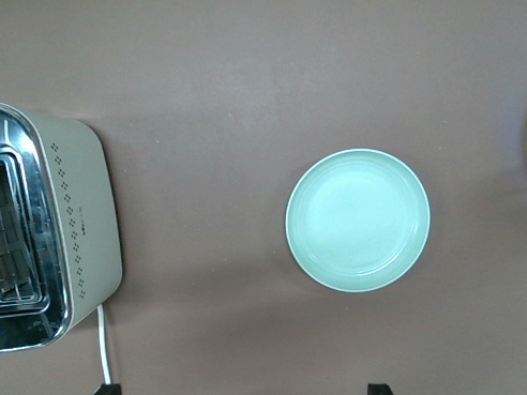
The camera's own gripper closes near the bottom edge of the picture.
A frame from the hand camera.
### tcp to the toaster located at (x=21, y=226) along the approach axis, how far
24.2 cm

### The toaster located at (x=21, y=226) on the left side of the tool?
yes

### camera view, up or down, to get the fingers pointed at the toaster located at (x=21, y=226)
up

